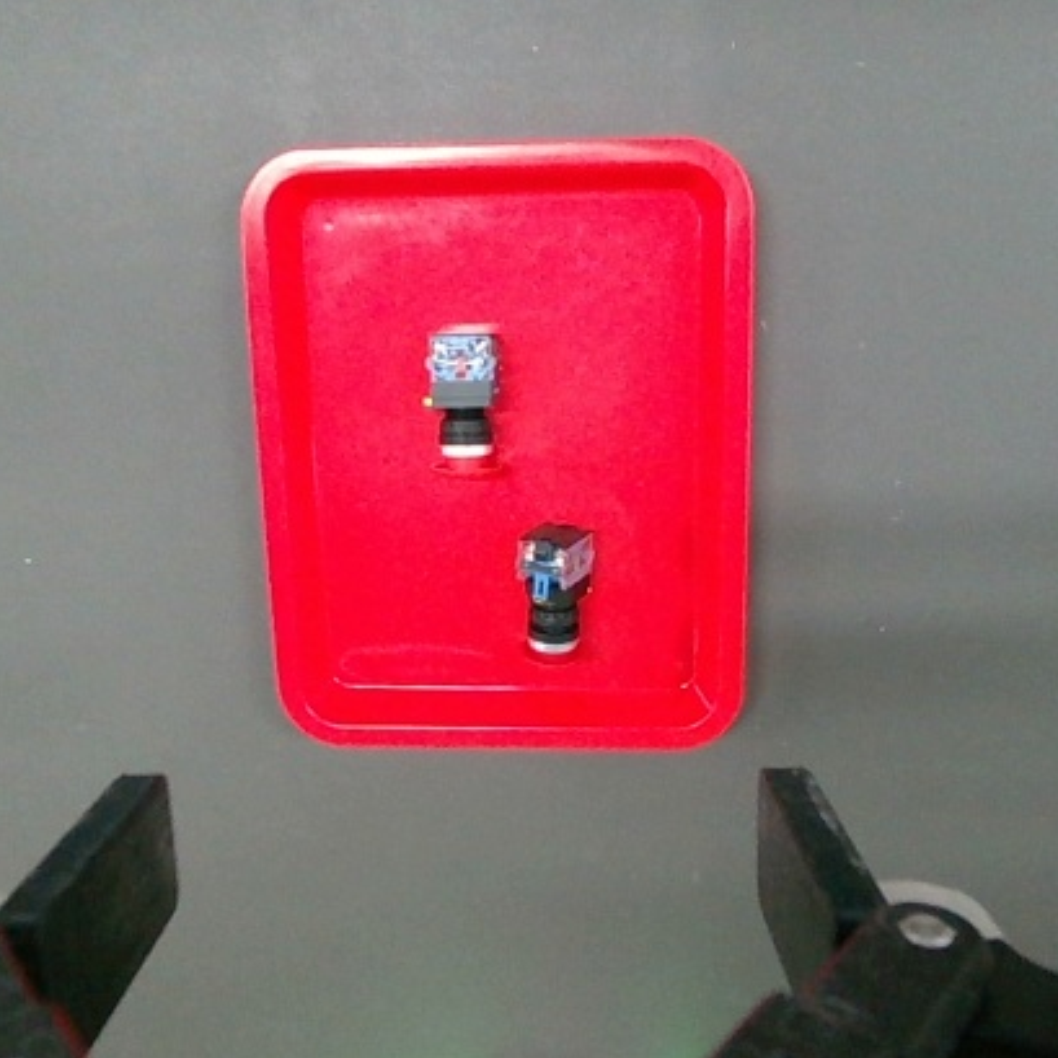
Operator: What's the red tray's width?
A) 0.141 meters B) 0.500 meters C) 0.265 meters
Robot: C
